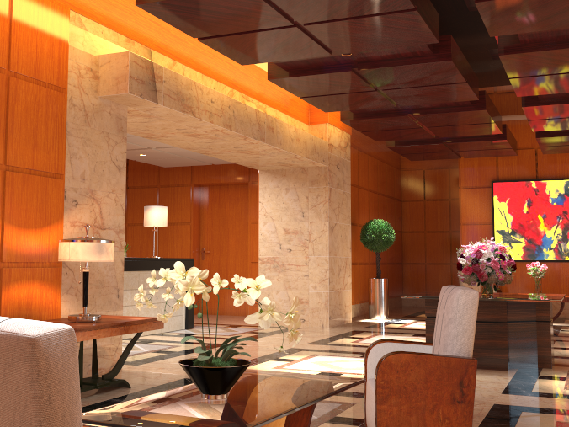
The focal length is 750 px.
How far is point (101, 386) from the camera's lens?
6.07 metres

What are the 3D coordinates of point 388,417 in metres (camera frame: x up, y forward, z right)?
(-1.15, 4.30, 0.58)

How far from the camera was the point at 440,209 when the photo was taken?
19.0 m

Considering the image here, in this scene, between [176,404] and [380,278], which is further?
[380,278]

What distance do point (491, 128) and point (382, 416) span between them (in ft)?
29.1

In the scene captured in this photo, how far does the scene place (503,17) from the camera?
670cm

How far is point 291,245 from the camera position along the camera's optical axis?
13.0 meters

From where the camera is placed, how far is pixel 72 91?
694 cm

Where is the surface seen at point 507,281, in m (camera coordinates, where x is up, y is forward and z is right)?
(-0.75, 8.43, 2.46)

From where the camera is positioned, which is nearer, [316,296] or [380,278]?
[316,296]

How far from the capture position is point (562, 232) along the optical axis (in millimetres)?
15831

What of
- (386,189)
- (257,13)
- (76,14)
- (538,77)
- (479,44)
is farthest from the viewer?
(386,189)

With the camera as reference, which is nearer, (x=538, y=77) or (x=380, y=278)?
(x=538, y=77)

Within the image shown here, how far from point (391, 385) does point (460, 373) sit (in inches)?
15.5

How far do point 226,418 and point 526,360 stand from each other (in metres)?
5.91

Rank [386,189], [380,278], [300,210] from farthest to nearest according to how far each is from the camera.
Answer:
[386,189] → [380,278] → [300,210]

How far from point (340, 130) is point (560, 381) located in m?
7.24

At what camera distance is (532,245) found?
16.0m

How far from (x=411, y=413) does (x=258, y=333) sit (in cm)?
745

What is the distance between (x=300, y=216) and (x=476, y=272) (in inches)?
195

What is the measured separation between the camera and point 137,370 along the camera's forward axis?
298 inches

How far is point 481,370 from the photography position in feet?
25.9

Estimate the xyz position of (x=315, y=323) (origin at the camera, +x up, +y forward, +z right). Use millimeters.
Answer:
(-1871, 12815, 515)
